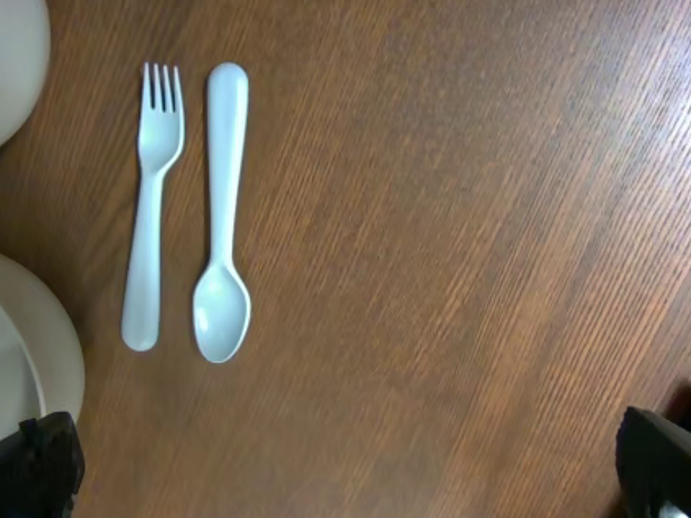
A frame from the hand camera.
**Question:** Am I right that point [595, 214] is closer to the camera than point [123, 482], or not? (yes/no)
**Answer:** Yes.

